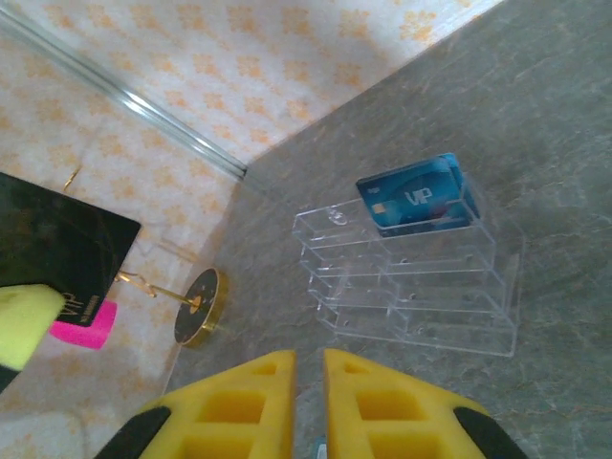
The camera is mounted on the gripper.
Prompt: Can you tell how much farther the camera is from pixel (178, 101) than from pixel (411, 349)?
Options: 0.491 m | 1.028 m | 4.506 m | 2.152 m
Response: 0.491 m

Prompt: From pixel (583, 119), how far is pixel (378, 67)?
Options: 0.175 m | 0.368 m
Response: 0.368 m

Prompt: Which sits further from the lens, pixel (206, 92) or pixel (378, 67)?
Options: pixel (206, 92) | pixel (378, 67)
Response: pixel (206, 92)

